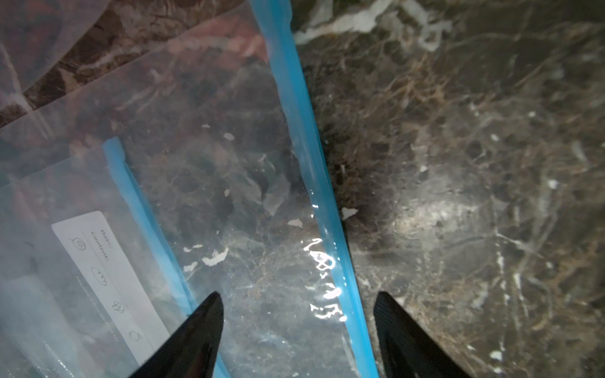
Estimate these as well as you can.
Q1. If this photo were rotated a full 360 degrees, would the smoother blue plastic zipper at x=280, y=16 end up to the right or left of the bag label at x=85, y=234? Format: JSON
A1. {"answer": "right"}

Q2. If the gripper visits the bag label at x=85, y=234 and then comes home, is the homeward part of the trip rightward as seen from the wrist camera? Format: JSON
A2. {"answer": "yes"}

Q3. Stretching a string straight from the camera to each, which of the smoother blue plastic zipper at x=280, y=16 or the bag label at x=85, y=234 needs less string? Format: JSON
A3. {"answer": "the smoother blue plastic zipper"}

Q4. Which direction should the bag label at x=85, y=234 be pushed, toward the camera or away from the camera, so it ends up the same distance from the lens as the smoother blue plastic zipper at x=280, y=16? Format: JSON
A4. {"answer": "toward the camera"}

